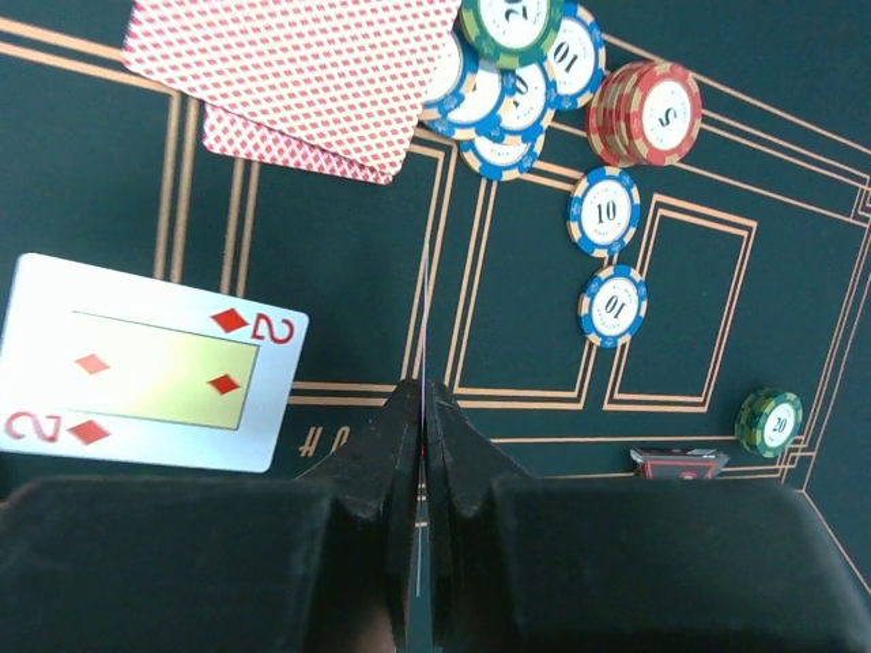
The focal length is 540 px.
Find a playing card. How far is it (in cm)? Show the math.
Pixel: (131, 367)
Opposite edges: (126, 460), (164, 283)
Size in pixels = √((164 − 126)² + (460 − 283)²) = 181 px
Physical size ≈ 6.2 cm
Depth = focal length × physical size / size in pixels = 540 × 6.2 / 181 = 18.5 cm
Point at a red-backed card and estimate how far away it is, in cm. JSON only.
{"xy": [232, 135], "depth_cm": 17.1}
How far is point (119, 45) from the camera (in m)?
0.154
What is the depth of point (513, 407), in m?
0.244
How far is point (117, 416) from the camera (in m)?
0.176
